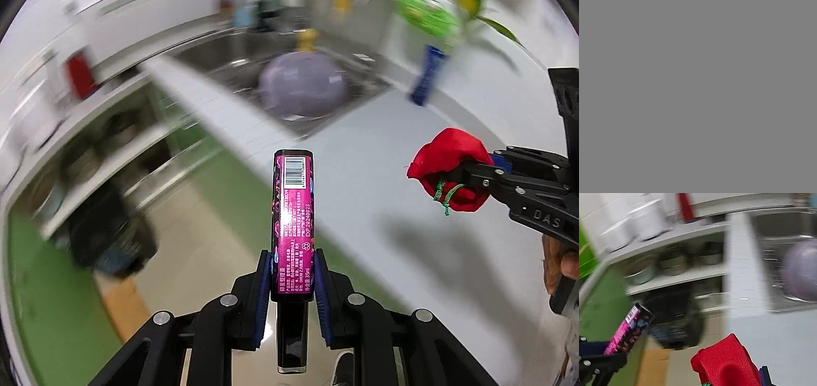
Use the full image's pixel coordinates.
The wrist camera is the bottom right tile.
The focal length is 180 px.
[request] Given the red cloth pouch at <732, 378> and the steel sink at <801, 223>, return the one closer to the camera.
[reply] the red cloth pouch
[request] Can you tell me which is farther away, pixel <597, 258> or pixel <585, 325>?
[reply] pixel <597, 258>
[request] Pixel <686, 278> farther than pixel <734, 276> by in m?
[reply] approx. 0.868 m
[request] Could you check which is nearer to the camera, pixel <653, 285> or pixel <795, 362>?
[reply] pixel <795, 362>
